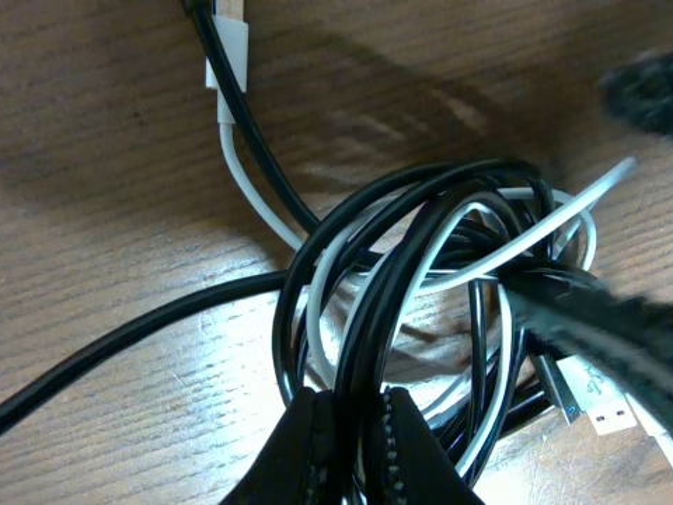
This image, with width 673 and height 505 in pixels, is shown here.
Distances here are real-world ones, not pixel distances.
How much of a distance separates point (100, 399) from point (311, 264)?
0.085 metres

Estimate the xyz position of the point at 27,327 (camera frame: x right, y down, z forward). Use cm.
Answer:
(-8.6, 2.1, 12.9)

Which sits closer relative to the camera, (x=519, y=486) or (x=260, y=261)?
(x=260, y=261)

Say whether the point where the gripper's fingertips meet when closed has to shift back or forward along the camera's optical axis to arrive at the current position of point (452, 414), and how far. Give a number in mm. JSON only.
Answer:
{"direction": "forward", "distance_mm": 45}

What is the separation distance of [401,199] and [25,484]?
0.145m

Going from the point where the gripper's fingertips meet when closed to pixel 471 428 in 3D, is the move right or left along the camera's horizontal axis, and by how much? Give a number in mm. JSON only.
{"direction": "right", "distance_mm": 36}

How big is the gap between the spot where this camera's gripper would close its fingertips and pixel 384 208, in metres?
0.045

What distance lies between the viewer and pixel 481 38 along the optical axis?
125mm

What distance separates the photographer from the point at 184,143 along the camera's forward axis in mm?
121

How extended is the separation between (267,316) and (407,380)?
54mm

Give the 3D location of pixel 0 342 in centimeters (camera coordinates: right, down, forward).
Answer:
(-9.3, 2.5, 12.9)

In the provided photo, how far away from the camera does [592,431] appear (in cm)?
17.6

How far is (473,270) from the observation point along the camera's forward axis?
0.114 meters

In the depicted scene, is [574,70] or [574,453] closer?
[574,70]

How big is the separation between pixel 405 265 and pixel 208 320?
0.239ft

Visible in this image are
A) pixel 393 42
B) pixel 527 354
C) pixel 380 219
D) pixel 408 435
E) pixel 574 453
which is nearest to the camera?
pixel 408 435

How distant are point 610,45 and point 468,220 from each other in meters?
0.072

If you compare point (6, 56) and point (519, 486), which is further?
point (519, 486)

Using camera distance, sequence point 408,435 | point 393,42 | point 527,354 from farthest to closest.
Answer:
point 527,354
point 393,42
point 408,435

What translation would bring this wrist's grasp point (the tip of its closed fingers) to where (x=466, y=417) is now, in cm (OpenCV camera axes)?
(3.6, 1.5, 3.9)

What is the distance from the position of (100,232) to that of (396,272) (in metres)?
0.084

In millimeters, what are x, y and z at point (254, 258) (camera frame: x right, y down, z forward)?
(-24, 2, 134)

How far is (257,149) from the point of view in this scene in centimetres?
12.1

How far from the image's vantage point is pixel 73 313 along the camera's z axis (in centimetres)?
13.0

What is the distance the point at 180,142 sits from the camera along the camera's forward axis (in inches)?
4.77

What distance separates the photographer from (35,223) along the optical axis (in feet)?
0.399

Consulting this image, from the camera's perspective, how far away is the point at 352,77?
0.123m
